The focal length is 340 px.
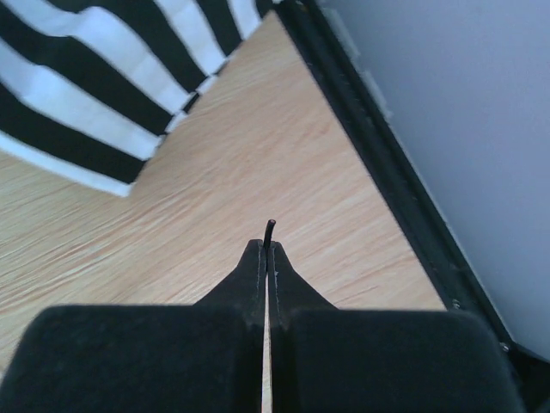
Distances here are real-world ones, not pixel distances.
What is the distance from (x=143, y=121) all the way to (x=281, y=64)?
0.398 ft

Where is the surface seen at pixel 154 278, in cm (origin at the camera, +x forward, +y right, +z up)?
(24.0, -8.8, -5.0)

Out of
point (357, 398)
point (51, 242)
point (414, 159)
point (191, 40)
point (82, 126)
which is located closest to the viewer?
point (357, 398)

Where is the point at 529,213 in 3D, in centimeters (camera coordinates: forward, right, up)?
(26.2, 19.9, -0.4)

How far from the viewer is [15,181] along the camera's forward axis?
0.222 metres

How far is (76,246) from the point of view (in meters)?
0.229

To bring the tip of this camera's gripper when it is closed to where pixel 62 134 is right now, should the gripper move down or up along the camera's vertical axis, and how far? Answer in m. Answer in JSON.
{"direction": "up", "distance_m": 0.057}

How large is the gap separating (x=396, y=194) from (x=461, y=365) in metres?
0.290

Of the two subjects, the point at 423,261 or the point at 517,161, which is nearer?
the point at 517,161

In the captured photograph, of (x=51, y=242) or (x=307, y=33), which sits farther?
(x=307, y=33)

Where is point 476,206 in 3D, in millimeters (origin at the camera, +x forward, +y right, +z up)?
(303, 180, 2)

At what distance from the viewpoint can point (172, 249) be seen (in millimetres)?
244

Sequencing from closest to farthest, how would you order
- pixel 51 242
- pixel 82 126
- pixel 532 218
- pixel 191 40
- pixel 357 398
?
1. pixel 357 398
2. pixel 82 126
3. pixel 191 40
4. pixel 51 242
5. pixel 532 218

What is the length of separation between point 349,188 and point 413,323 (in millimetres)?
252

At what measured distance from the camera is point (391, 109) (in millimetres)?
322

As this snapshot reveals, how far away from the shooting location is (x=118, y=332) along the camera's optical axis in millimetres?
32

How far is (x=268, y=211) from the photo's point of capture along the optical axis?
0.262 m

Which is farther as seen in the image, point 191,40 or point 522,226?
point 522,226

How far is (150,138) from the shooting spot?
227 mm

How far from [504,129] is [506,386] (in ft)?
0.861

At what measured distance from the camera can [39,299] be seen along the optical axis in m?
0.222

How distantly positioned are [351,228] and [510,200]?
0.426 feet

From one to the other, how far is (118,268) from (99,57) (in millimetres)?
138

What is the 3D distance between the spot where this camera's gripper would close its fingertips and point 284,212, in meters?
0.118

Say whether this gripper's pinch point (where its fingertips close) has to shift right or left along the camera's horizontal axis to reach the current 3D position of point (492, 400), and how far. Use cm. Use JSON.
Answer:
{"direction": "right", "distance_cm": 2.5}

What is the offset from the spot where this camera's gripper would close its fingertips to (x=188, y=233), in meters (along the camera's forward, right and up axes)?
(0.098, -0.059, 0.000)

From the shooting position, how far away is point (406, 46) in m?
0.267
